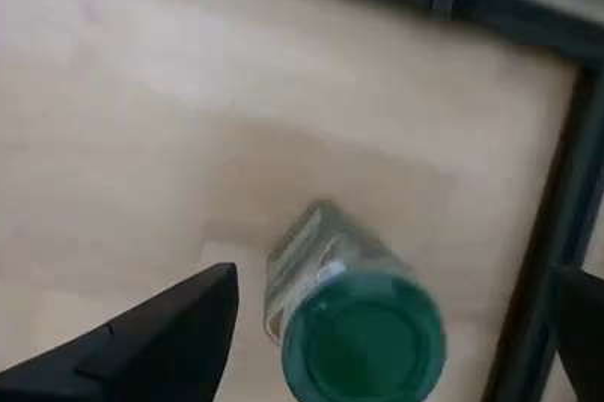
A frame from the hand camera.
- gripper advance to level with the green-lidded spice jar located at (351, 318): 1.3 centimeters
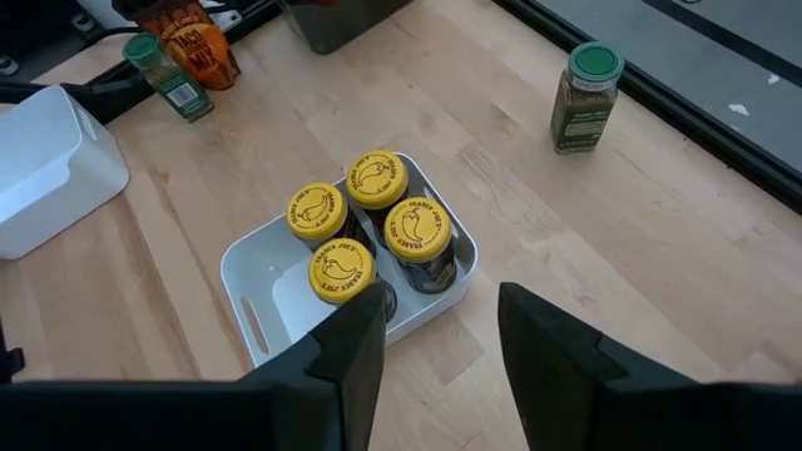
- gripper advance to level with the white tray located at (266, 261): 26.5 centimeters
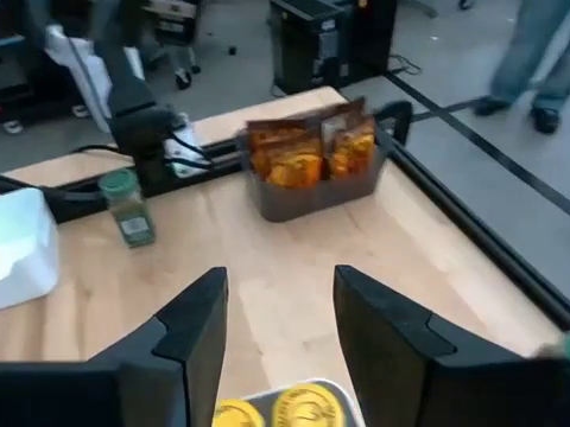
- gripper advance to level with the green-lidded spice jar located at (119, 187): 35.7 centimeters
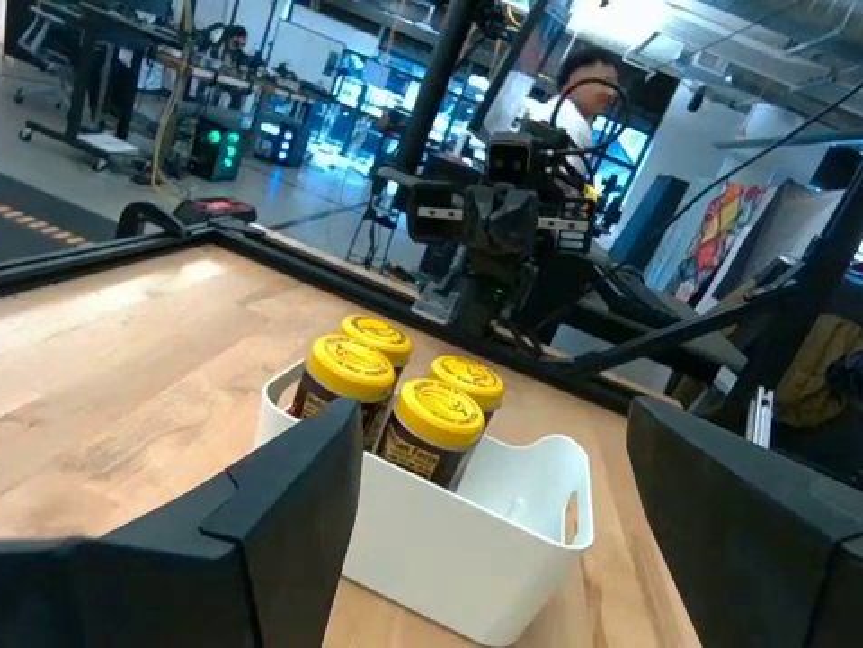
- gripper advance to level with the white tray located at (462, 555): 14.5 centimeters
